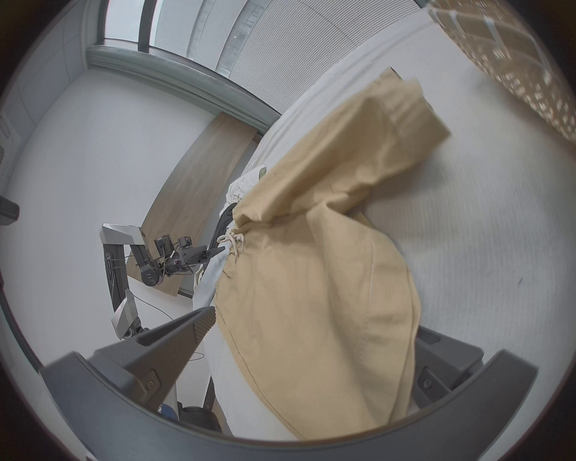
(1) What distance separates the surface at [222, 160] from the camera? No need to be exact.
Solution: 111 cm.
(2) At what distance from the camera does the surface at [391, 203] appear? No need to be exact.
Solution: 11 cm.
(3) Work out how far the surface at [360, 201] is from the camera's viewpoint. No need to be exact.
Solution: 14 cm.
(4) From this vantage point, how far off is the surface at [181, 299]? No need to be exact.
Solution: 92 cm.
